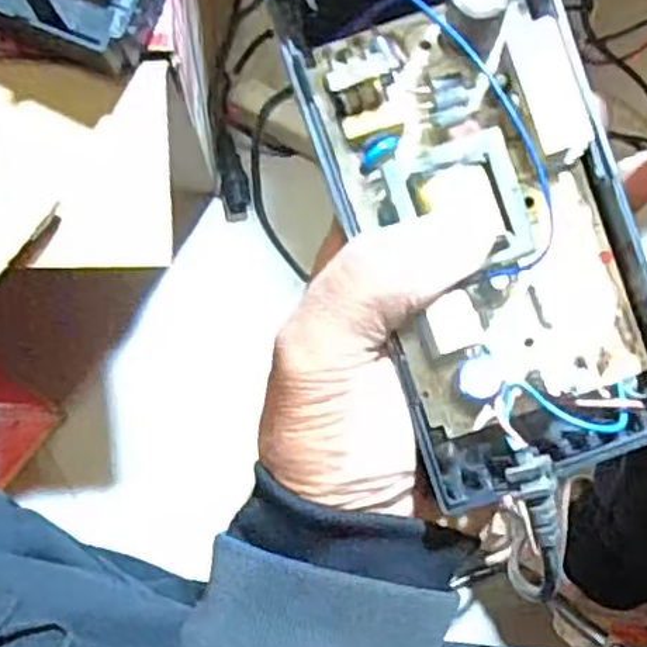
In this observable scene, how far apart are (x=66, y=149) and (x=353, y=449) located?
0.332 meters

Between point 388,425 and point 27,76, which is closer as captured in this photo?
point 388,425

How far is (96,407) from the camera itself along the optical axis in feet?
2.539

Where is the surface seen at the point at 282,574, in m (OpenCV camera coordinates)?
(-0.011, 0.071, 0.231)

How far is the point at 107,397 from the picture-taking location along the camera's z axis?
776 millimetres

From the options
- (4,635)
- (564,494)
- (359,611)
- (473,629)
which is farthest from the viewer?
(473,629)

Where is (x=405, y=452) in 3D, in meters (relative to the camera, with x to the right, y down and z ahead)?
(0.024, 0.037, 0.236)

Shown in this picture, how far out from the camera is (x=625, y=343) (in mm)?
246

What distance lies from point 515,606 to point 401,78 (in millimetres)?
602

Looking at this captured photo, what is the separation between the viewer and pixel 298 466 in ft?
0.752

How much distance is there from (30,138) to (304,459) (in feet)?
1.097

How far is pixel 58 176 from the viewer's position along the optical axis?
493mm

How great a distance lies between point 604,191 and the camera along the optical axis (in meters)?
0.243

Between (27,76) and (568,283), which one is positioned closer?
(568,283)

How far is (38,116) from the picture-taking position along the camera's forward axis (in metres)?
0.495

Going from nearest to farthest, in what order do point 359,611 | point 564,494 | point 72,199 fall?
point 359,611
point 72,199
point 564,494

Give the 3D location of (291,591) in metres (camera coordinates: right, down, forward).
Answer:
(-0.009, 0.075, 0.230)

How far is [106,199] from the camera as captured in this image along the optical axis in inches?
19.71

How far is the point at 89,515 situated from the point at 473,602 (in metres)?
0.359

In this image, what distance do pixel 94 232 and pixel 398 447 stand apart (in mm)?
318

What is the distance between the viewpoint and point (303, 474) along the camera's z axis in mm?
229

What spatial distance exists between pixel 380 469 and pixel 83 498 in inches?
23.34

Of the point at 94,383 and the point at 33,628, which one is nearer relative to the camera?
the point at 33,628
